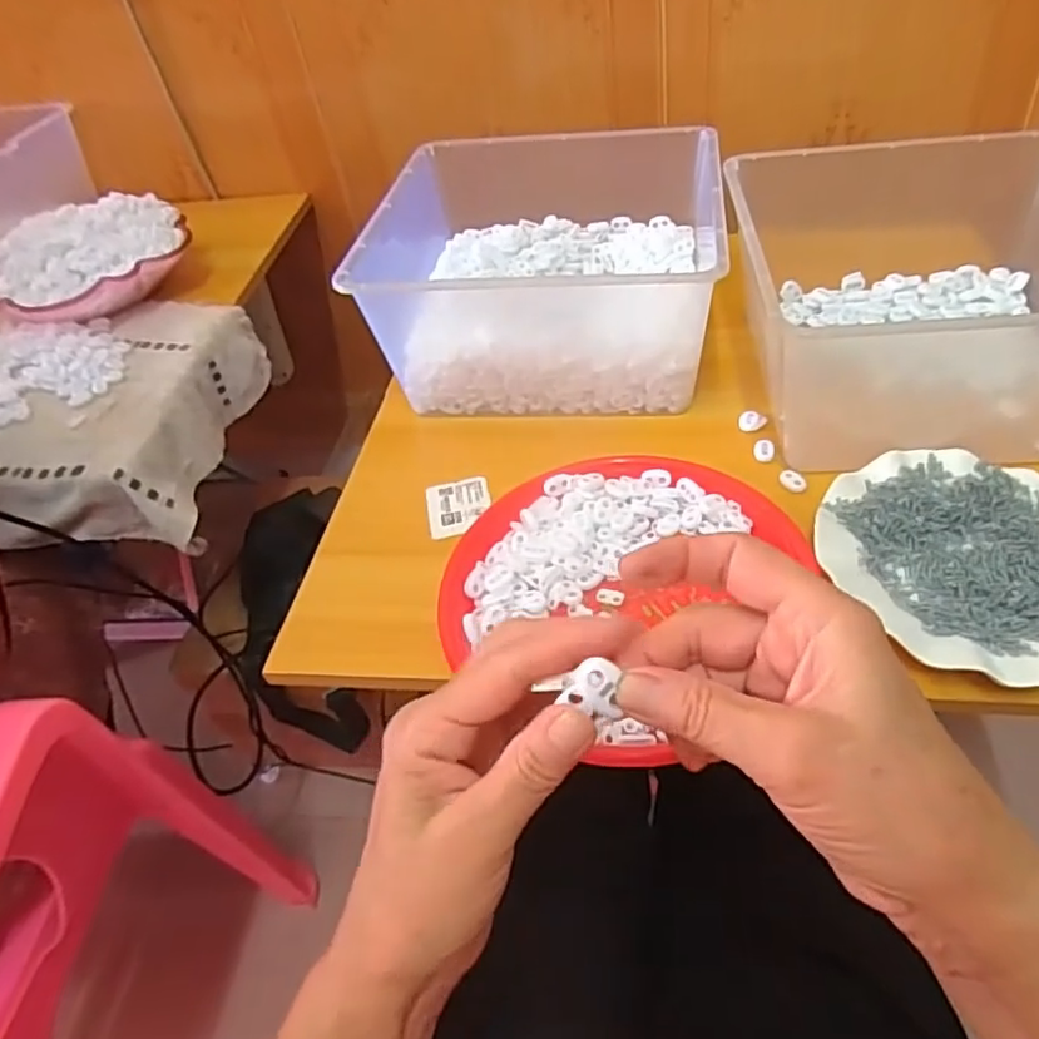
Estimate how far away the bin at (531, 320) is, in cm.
69.3
